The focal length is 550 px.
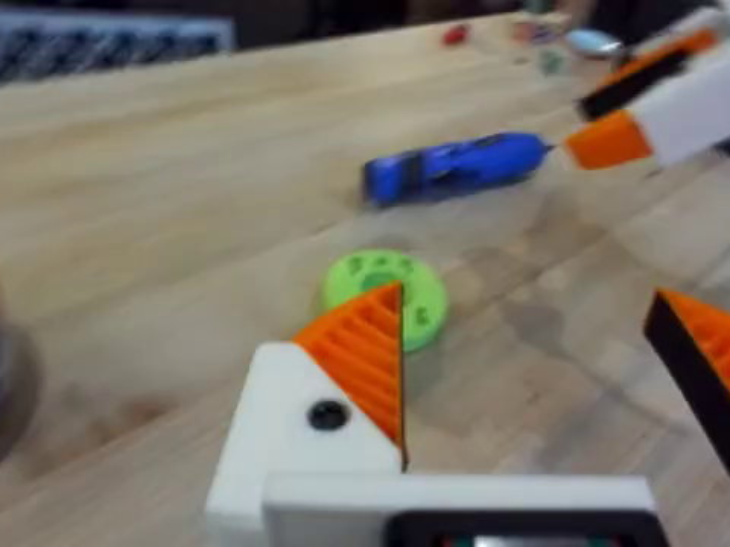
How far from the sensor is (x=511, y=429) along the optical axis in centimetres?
35.0

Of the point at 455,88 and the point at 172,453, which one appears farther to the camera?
the point at 455,88

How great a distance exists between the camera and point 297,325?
0.385m

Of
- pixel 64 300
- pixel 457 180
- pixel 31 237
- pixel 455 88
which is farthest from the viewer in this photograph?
pixel 455 88

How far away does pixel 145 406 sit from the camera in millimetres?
326

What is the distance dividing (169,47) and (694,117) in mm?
1507

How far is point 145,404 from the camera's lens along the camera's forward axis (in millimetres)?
326

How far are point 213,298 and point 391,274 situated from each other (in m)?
0.127

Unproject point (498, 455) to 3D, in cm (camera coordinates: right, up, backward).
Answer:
(8.2, -11.2, -33.6)

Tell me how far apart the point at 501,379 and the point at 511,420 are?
32 millimetres

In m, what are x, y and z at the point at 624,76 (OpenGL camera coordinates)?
(0.175, 0.132, -0.364)

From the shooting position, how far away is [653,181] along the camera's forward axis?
61.2 cm

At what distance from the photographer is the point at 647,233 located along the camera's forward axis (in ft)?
1.754

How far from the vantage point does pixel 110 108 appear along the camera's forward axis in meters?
0.549

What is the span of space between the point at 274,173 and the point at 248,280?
0.140m

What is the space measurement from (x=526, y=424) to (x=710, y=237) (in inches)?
13.46

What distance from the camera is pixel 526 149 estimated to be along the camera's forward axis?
529 millimetres

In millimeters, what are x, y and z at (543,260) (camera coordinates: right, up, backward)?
(157, 11, -477)

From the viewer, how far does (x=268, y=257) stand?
0.429 metres

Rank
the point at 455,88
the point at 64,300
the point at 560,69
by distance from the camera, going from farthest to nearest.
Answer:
the point at 560,69, the point at 455,88, the point at 64,300

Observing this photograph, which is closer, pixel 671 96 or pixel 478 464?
pixel 671 96

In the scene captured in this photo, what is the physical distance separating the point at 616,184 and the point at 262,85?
409 mm

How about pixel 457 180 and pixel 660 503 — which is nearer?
pixel 660 503
